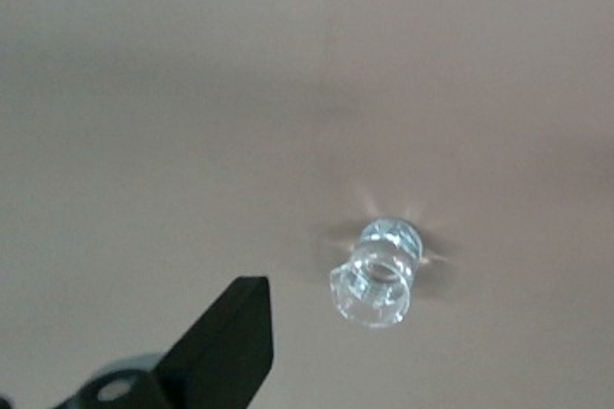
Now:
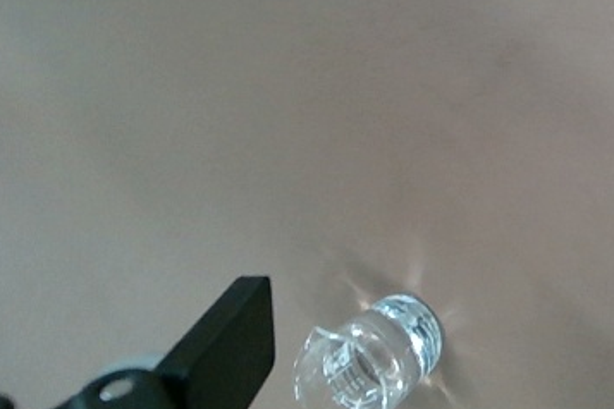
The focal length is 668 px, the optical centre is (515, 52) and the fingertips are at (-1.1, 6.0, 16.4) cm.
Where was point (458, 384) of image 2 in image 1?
[448, 249]
